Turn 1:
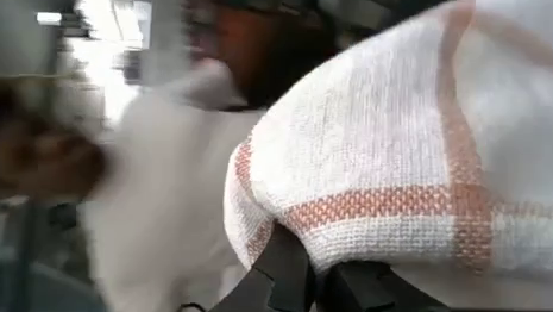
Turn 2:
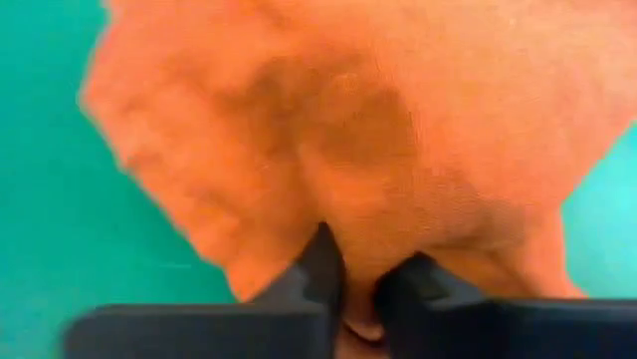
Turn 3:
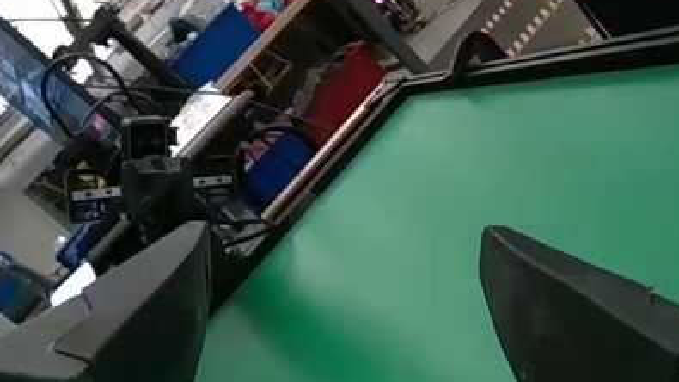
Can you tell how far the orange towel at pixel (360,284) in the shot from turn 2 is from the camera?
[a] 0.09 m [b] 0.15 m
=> [a]
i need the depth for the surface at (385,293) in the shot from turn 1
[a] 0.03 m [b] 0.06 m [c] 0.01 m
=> [b]
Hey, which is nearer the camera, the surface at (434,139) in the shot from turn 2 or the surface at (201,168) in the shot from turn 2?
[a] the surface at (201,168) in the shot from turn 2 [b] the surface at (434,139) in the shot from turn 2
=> [b]
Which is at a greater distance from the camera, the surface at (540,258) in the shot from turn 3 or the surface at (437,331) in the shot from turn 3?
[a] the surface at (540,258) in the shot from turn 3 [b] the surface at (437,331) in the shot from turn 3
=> [b]
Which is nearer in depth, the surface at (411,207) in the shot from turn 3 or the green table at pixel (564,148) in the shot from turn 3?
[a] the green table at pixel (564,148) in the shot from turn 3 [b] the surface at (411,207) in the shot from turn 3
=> [a]
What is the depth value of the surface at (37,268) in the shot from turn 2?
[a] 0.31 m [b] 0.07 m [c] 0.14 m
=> [c]
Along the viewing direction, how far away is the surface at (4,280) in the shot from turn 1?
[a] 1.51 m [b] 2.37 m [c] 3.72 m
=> [b]
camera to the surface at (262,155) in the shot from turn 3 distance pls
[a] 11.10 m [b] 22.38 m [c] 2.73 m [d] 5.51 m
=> [c]
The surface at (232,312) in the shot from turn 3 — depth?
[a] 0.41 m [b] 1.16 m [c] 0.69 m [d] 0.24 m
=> [c]
